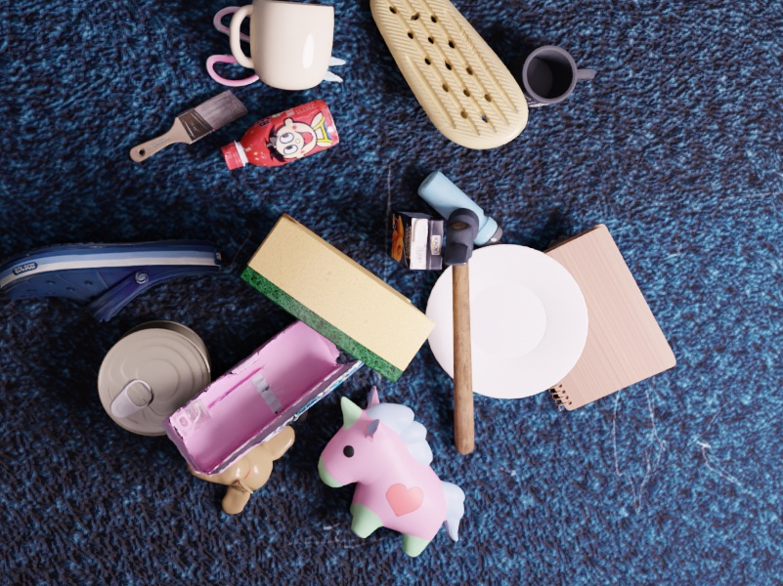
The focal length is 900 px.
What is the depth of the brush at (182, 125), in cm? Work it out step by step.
Edges: (131, 158), (239, 100)
Actual span across the line of sight ≈ 15.0 cm
Apparent span = √((239 - 131)² + (158 - 100)²) = 123 px
Depth = focal length · actual span / apparent span = 900 · 15.0 / 123 = 109.8 cm
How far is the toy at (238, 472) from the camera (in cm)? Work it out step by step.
Edges: (194, 475), (292, 427)
Actual span across the line of sight ≈ 13.4 cm
Apparent span = √((292 - 194)² + (475 - 427)²) = 109 px
Depth = focal length · actual span / apparent span = 900 · 13.4 / 109 = 110.6 cm
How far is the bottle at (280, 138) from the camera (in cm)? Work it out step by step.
Edges: (224, 159), (332, 120)
Actual span across the line of sight ≈ 14.0 cm
Apparent span = √((332 - 224)² + (159 - 120)²) = 115 px
Depth = focal length · actual span / apparent span = 900 · 14.0 / 115 = 109.6 cm
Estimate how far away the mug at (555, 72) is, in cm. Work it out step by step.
Edges: (515, 70), (595, 71)
Actual span across the line of sight ≈ 10.1 cm
Apparent span = √((595 - 515)² + (71 - 70)²) = 80 px
Depth = focal length · actual span / apparent span = 900 · 10.1 / 80 = 113.6 cm
